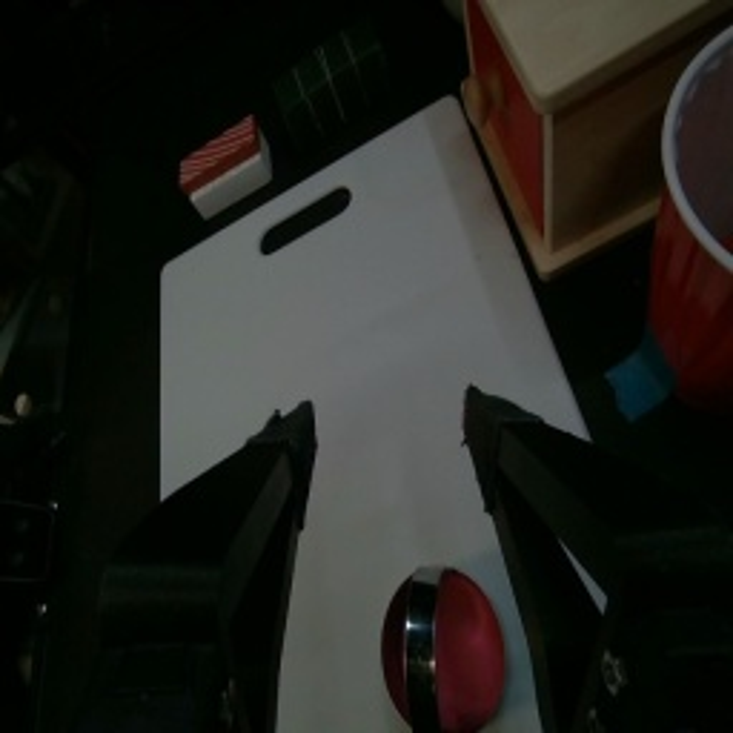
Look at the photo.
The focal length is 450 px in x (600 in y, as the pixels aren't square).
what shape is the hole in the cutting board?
it's a long slot with rounded ends.

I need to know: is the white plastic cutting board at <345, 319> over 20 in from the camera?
no

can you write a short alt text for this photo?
a dim view from above of a gripper over a cutting board, with a few objects around it.

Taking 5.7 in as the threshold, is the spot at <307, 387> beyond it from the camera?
yes

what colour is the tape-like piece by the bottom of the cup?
blue

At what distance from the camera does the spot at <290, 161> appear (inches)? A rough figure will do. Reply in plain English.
The spot at <290, 161> has a depth from the camera of 16 in.

